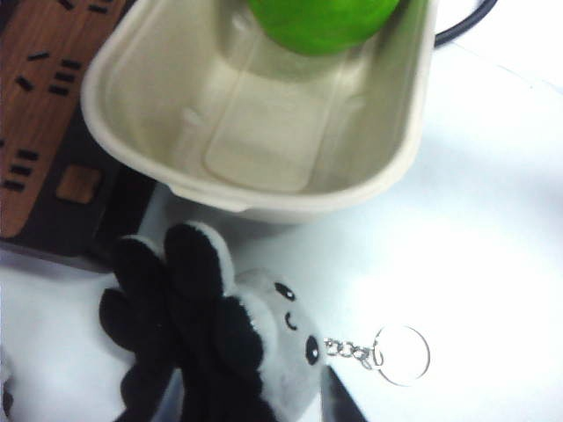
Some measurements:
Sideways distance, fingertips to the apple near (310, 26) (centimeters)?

right 1.7 centimeters

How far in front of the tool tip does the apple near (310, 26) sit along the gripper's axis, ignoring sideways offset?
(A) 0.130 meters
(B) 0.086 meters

A

